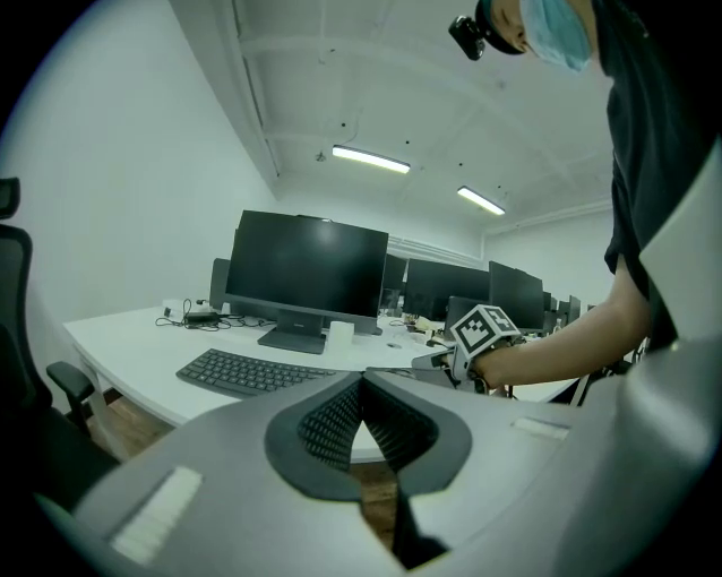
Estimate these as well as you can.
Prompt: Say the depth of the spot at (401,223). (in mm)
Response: About 3701 mm

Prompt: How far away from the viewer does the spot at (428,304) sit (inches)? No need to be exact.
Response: About 42 in

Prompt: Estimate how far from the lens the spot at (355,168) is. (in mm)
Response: About 3166 mm

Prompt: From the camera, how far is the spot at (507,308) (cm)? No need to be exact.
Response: About 67 cm

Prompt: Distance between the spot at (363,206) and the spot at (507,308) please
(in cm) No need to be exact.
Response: About 355 cm

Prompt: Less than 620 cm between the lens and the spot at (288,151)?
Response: Yes

